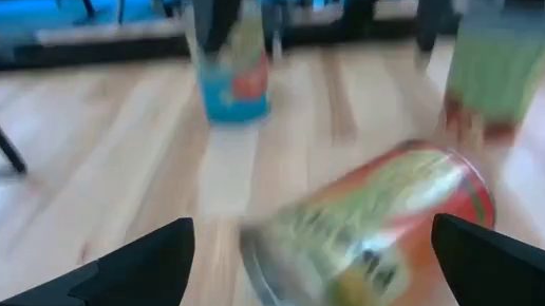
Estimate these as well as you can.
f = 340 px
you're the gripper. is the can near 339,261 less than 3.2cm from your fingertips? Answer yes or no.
Yes
